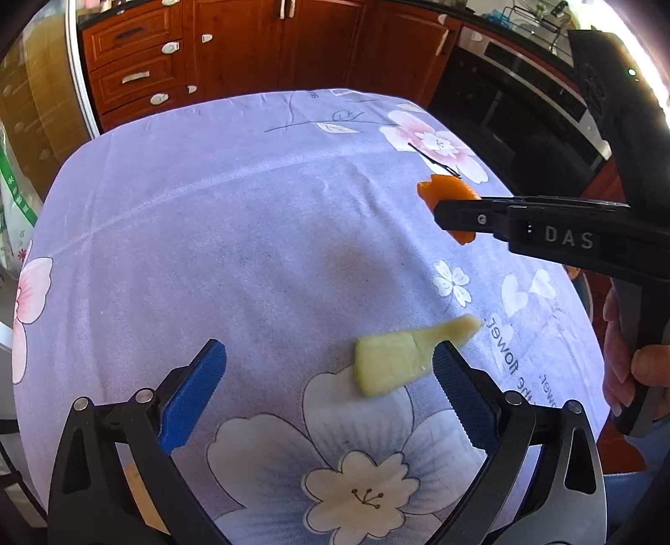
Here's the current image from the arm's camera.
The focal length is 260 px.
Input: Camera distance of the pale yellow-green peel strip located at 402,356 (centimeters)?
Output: ~13.9 cm
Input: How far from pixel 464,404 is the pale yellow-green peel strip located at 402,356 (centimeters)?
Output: ~6.2 cm
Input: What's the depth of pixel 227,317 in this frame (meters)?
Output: ~0.139 m
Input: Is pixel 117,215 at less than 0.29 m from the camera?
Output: yes
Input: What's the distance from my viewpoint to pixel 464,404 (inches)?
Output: ~3.0 in
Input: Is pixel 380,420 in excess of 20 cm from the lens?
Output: no
